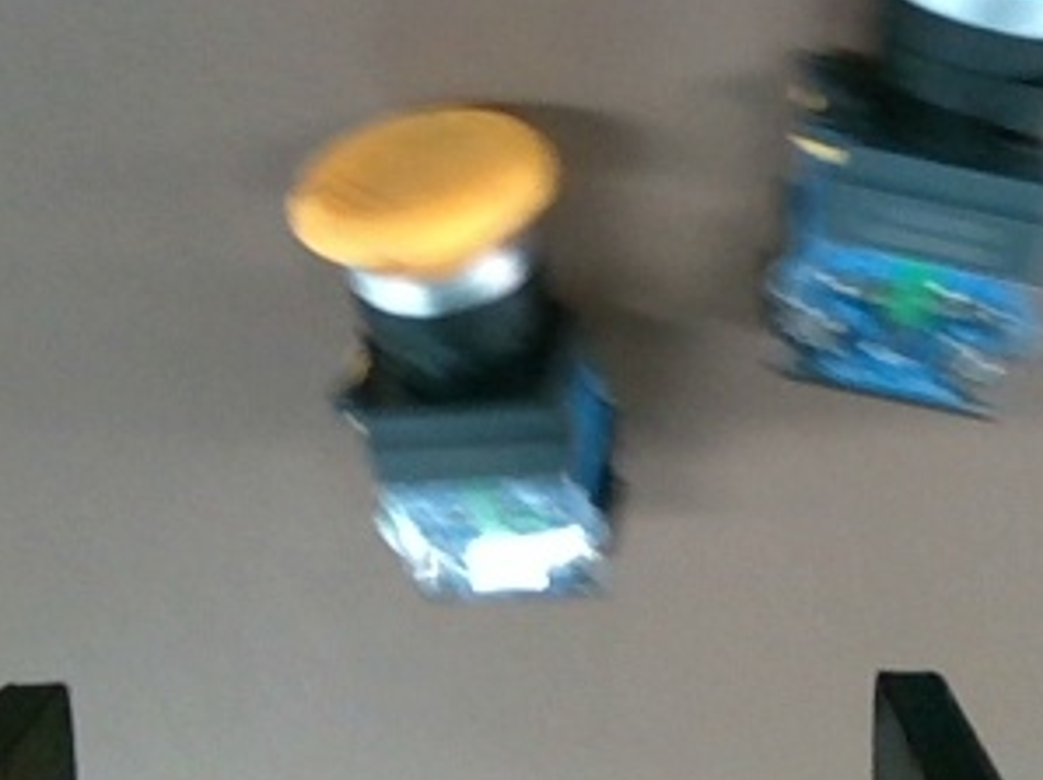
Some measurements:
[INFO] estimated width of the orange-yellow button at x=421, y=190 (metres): 0.038
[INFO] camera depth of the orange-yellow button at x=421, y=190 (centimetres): 19.3
